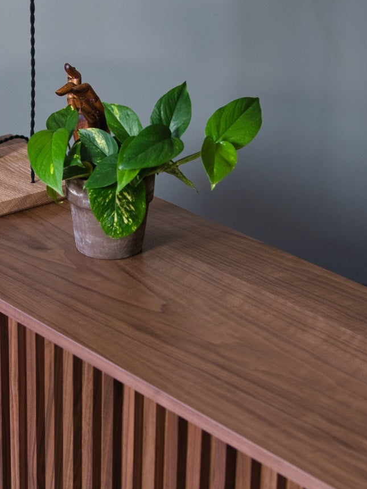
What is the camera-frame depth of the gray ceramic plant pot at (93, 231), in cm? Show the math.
Opposite edges: (67, 197), (153, 197)
Real size across the line of sight ≈ 14.5 cm
Size in pixels = 153 - 67 = 86 px
Focal length ≈ 960 px
Depth = focal length · real size / size in pixels = 960 · 14.5 / 86 = 161.9 cm
